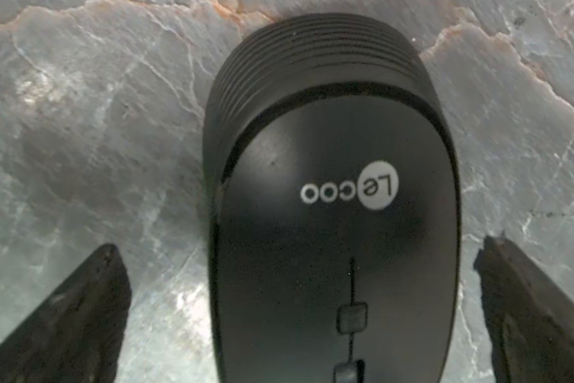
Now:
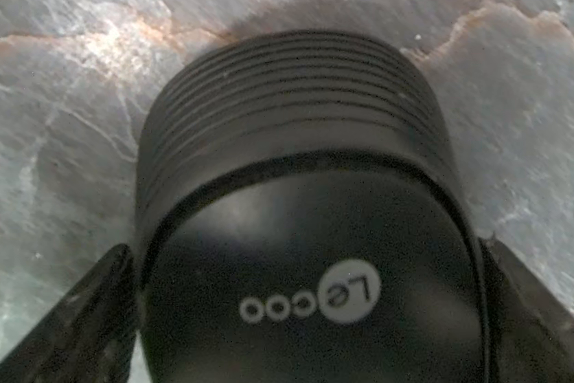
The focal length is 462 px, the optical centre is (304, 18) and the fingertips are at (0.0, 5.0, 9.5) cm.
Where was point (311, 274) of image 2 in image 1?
[354, 168]
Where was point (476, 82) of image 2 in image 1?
[451, 79]
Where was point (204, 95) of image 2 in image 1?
[278, 44]
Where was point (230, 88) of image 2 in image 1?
[298, 40]
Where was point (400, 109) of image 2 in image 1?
[410, 73]
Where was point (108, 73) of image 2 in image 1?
[183, 37]
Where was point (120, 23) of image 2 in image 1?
out of view
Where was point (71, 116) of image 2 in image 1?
[147, 68]
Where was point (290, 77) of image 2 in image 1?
[341, 37]
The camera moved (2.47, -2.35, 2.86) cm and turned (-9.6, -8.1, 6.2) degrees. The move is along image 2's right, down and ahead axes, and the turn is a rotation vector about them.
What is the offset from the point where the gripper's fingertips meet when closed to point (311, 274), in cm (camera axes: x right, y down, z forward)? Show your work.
Same point in image 1: (354, 168)
Lens distortion: small
Without the rotation = (354, 168) rotated by (9.6, 8.1, -6.2) degrees = (430, 79)
Disparity in y = 79 - 274 = -195 px
Pixels from centre = 79 - 18 = 61 px
Depth = (focal length * move down - pixels from centre * move ahead) / disparity = (462 * (-2.35) - 61 * 2.86) / (-195) = (-1085.7 - 174.46) / (-195) = -1260.16 / (-195) = 6.5 cm
Right of the camera ≈ 0.1 cm
Down from the camera ≈ 3.4 cm
Offset = (right, down, depth) - fingertips = (0.1, 3.4, 6.5) - (0.0, 5.0, 9.5) = (0.1, -1.6, -3.0) cm
Between the fingers? no
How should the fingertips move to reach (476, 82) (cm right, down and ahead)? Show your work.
Same point in image 1: (451, 79)
Lens distortion: small
Without the rotation = (451, 79) rotated by (9.6, 8.1, -6.2) degrees = (528, -18)
Disparity in y = -18 - 82 = -100 px
Pixels from centre = -18 - 18 = -36 px
Depth = (focal length * move down - pixels from centre * move ahead) / disparity = (462 * (-2.35) - (-36) * 2.86) / (-100) = (-1085.7 - (-102.96)) / (-100) = -982.74 / (-100) = 9.8 cm
Right of the camera = (x - centre x) * depth / focal length = (476 - 304) * 9.8 / 462 = 3.6 cm
Down from the camera = (y - centre y) * depth / focal length = (82 - 18) * 9.8 / 462 = 1.4 cm
Offset = (right, down, depth) - fingertips = (3.6, 1.4, 9.8) - (0.0, 5.0, 9.5) = (3.6, -3.6, 0.3) cm
Between the fingers? no
